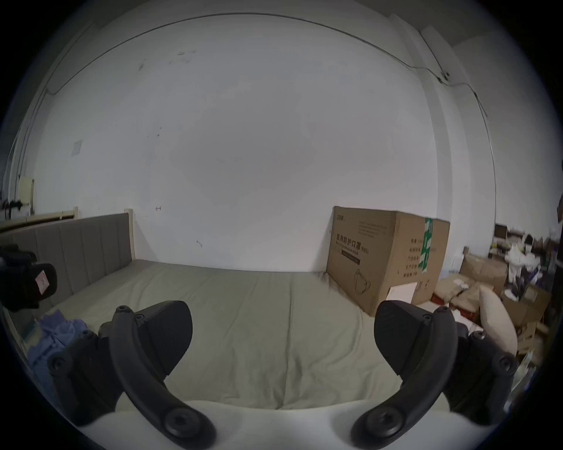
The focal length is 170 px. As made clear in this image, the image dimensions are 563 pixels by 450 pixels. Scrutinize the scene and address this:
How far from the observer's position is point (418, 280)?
2.065 ft

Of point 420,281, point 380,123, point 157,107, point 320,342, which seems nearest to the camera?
point 320,342

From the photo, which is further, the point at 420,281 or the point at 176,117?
the point at 176,117

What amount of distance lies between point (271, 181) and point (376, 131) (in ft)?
3.283

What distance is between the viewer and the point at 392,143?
1.142 m

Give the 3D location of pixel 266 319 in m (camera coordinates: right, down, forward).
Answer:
(-0.059, 0.378, 0.598)

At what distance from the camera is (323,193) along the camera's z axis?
1127 millimetres

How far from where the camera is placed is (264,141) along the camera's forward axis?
1.021 meters

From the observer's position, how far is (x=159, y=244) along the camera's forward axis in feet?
3.250

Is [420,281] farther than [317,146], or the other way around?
[317,146]

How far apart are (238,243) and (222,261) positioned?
17.1cm

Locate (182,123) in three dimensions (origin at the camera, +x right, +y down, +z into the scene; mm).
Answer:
(-705, -728, 911)

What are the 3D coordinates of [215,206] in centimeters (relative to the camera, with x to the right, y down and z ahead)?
(-42.9, -12.0, 103.0)

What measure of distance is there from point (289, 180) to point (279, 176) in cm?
7.5

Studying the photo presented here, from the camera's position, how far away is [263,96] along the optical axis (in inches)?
38.30

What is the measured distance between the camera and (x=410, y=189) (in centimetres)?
121.6

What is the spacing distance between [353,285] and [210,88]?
1.646 metres

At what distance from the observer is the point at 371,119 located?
3.584 feet

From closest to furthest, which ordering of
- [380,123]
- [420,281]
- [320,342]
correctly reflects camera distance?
1. [320,342]
2. [420,281]
3. [380,123]

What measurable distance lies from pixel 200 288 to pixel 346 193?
112.5 centimetres

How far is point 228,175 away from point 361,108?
3.969 ft

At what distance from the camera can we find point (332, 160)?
1101 millimetres

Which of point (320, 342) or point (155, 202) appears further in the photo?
point (155, 202)
